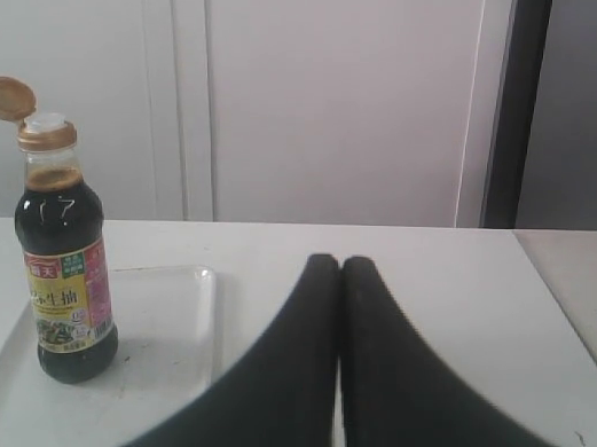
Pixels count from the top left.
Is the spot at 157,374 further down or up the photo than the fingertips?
Down
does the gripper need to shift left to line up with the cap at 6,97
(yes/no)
Yes
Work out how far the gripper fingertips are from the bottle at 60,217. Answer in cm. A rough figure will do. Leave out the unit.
41
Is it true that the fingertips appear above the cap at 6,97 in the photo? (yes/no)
No
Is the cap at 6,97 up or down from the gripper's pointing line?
down
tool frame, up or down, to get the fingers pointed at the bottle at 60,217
down
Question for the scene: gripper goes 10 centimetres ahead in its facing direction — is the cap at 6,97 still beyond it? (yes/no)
Yes
